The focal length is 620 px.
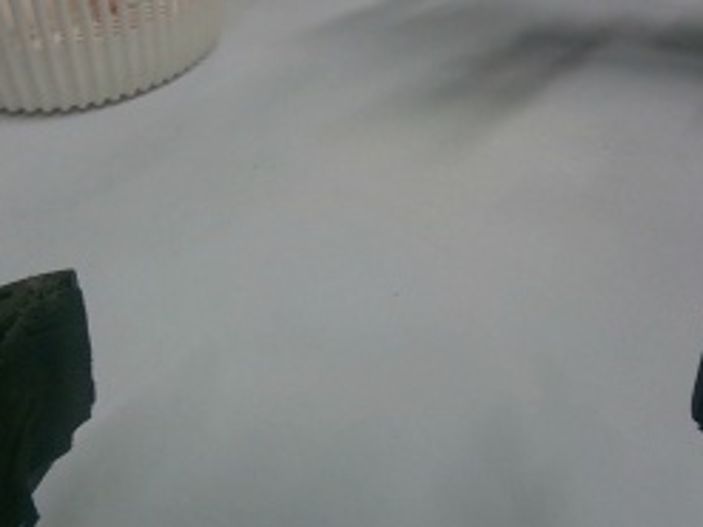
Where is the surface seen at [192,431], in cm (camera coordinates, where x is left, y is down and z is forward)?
(4.2, 4.4, 16.1)

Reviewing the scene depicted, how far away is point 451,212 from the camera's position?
0.785 feet

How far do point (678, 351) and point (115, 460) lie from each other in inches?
6.73

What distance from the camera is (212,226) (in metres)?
0.221

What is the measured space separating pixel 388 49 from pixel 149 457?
0.258 meters

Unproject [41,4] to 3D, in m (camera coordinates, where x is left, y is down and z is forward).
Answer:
(0.117, -0.098, 0.230)

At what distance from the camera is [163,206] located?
226mm

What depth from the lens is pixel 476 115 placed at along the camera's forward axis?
0.295 m

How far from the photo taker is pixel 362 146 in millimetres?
267

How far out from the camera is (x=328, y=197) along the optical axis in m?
0.239

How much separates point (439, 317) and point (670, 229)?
110 mm

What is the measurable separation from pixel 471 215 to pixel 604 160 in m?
0.080

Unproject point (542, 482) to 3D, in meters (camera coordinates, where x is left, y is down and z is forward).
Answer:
(-0.049, 0.057, 0.160)

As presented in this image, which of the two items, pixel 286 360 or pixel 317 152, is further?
pixel 317 152

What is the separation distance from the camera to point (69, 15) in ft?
0.775

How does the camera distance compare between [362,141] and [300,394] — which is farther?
[362,141]

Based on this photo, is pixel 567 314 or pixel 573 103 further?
pixel 573 103

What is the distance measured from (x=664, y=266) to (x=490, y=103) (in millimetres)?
119

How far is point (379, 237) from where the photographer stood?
0.224 m

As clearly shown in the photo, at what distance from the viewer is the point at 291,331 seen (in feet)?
0.619

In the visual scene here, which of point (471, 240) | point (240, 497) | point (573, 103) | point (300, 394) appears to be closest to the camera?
point (240, 497)

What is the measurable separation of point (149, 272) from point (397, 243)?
0.086 metres

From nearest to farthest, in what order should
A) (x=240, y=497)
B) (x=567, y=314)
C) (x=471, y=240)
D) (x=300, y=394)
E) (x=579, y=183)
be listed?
(x=240, y=497), (x=300, y=394), (x=567, y=314), (x=471, y=240), (x=579, y=183)
